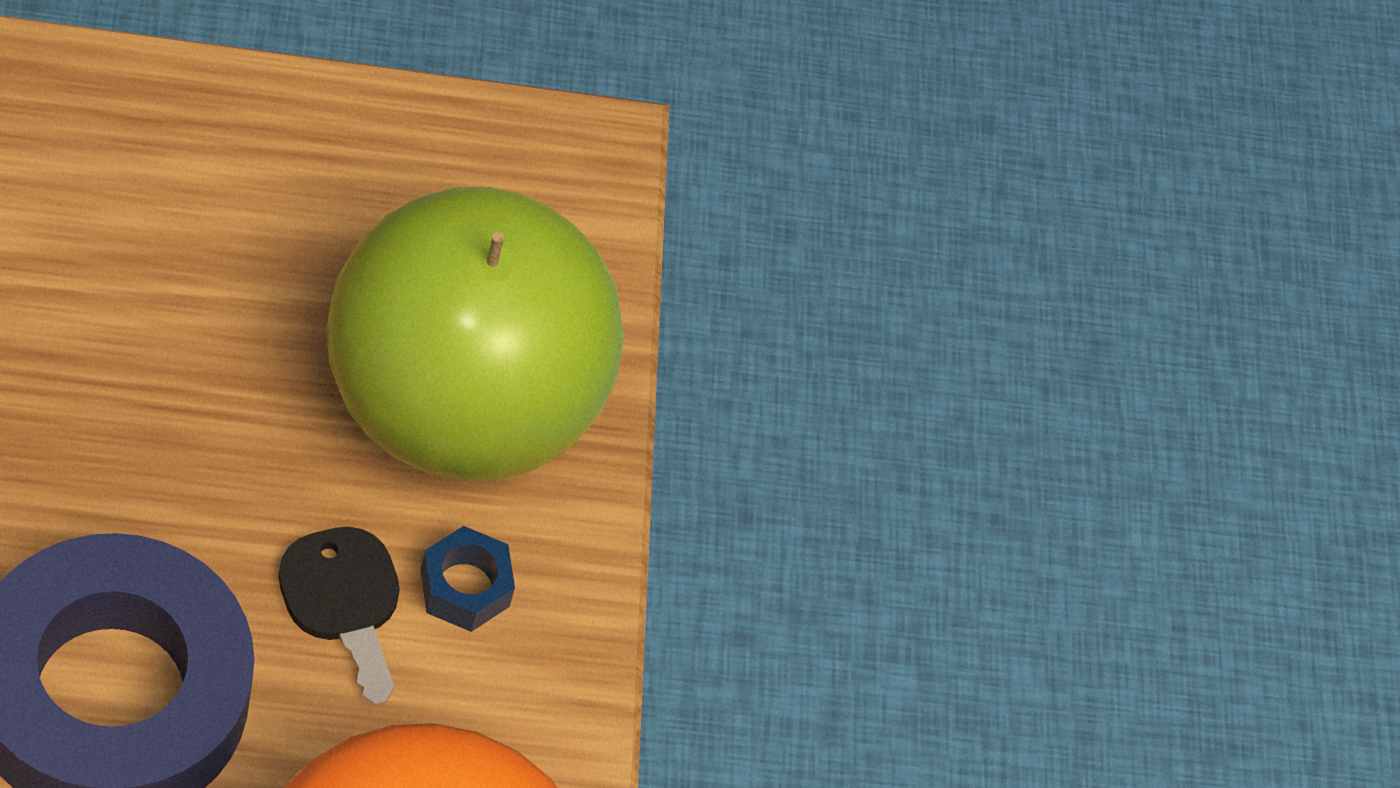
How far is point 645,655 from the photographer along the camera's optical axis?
67.92 inches

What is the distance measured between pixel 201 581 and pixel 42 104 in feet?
0.473

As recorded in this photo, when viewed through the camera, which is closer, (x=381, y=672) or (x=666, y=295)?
(x=381, y=672)

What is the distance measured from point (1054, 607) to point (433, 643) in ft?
3.574

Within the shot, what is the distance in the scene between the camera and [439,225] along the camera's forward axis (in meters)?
0.714

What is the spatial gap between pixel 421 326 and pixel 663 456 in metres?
1.087

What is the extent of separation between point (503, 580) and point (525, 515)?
25 mm

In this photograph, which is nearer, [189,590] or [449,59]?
[189,590]

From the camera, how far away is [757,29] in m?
1.948

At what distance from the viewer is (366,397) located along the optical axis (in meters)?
0.715

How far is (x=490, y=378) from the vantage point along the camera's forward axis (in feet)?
2.309

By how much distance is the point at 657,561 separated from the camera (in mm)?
1755

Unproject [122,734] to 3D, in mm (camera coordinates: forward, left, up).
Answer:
(684, 123, -72)

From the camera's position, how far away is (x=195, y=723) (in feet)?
2.258

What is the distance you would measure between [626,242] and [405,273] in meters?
0.097

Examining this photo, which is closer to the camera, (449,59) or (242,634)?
(242,634)

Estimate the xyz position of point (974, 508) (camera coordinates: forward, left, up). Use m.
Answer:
(1.808, -0.154, -0.064)

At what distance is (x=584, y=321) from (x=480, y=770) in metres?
0.116

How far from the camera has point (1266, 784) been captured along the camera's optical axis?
5.755ft

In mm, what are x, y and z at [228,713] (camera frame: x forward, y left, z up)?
(691, 101, -69)

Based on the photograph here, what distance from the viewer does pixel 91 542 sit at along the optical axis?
0.705 metres
